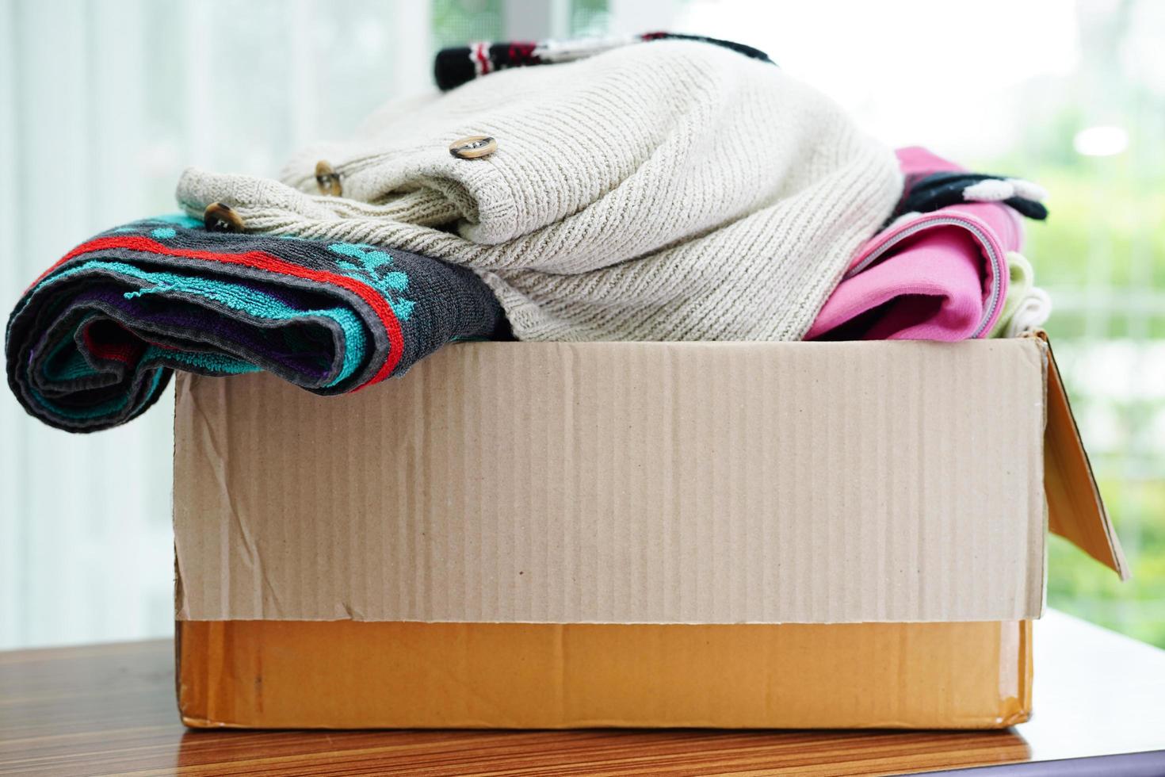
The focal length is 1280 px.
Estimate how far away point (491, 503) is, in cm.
59.6
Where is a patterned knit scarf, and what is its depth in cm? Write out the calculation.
Position in the image: (550, 54)
Edge pixels: (433, 66), (762, 51)
Size in the image = √((762 − 433)² + (66 − 51)²) = 329 px
True size ≈ 19.7 cm
Distance = focal length × true size ÷ size in the image = 1280 × 19.7 ÷ 329 = 76.6 cm
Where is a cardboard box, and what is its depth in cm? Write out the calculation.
Position in the image: (629, 533)
Edge pixels: (182, 561), (1105, 513)
Size in the image = √((1105 − 182)² + (561 − 513)²) = 924 px
True size ≈ 43.2 cm
Distance = focal length × true size ÷ size in the image = 1280 × 43.2 ÷ 924 = 59.8 cm
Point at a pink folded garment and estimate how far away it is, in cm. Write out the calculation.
Position in the image: (926, 272)
Edge pixels: (807, 339), (1013, 211)
Size in the image = √((1013 − 807)² + (339 − 211)²) = 243 px
True size ≈ 11.7 cm
Distance = focal length × true size ÷ size in the image = 1280 × 11.7 ÷ 243 = 61.6 cm
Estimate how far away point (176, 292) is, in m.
0.509
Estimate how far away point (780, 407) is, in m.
0.591
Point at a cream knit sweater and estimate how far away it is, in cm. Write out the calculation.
Position in the image: (604, 193)
Edge pixels: (178, 186), (895, 198)
Size in the image = √((895 − 178)² + (198 − 186)²) = 717 px
True size ≈ 35.1 cm
Distance = focal length × true size ÷ size in the image = 1280 × 35.1 ÷ 717 = 62.7 cm
